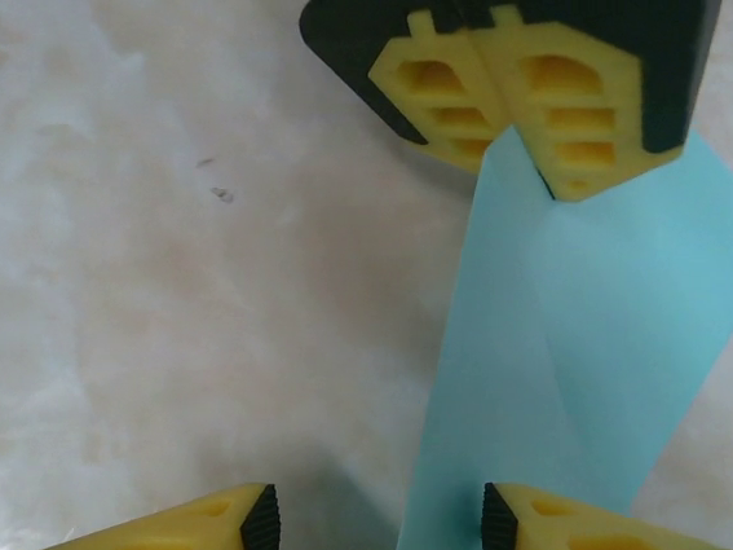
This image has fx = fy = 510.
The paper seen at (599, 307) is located 8.4 cm from the end effector's fingertips.
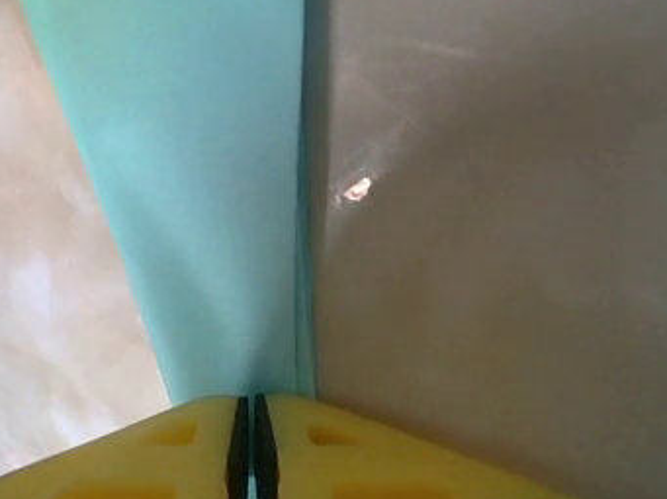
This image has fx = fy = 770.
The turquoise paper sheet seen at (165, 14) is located 5.1 cm from the end effector's fingertips.
